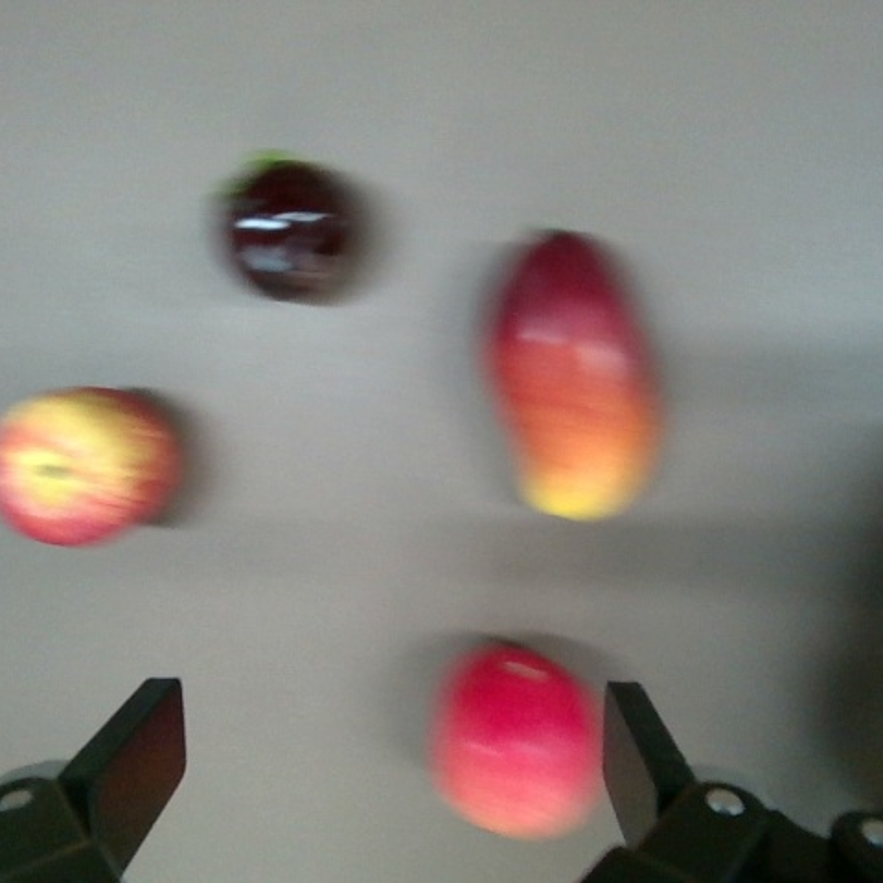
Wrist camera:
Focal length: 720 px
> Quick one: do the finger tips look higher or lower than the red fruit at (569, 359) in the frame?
Lower.
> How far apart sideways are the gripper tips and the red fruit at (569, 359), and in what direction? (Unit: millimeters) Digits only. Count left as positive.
-61
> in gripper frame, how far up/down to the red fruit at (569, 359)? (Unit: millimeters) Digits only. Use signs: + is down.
-87
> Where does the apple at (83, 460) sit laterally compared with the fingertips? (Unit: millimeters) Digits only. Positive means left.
+142
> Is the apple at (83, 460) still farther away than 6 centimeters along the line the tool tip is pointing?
Yep.
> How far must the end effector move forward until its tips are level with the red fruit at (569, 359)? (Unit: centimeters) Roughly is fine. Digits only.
12
